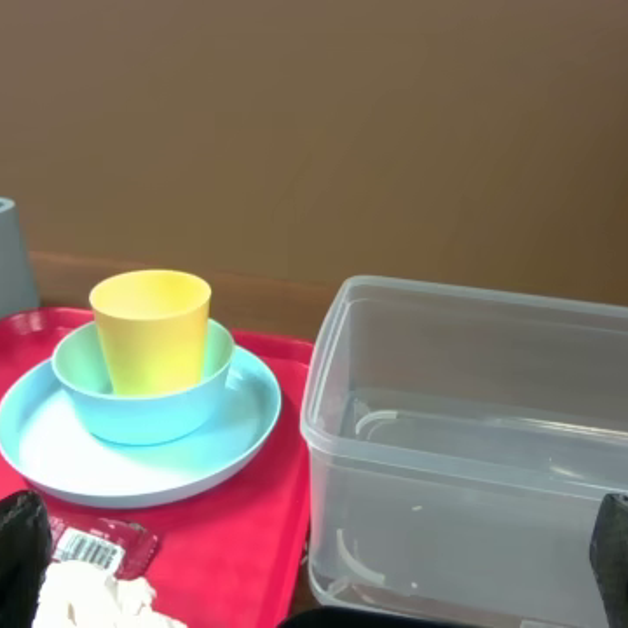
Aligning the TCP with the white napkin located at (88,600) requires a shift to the left.
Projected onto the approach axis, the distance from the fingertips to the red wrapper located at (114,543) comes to 5.7 inches.
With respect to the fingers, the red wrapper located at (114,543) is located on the left.
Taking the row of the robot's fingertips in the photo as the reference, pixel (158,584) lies below it.
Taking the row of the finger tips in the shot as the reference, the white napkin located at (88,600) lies below it.
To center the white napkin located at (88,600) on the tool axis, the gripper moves 3.8 inches to the left and 5.2 inches down.
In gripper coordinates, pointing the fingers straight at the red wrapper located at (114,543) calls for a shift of 4.3 inches to the left and 6.3 inches down.
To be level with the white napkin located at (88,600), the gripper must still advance 3.5 inches.
